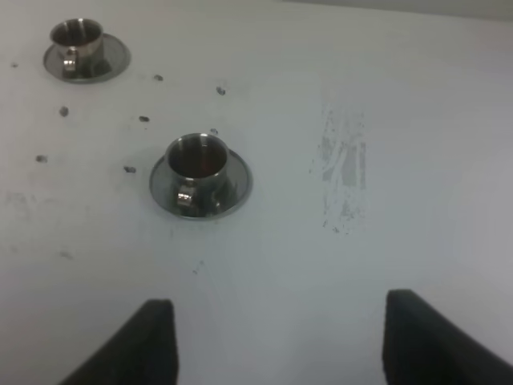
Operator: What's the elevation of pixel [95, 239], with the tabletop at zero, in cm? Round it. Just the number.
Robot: 0
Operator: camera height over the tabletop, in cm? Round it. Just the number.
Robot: 36
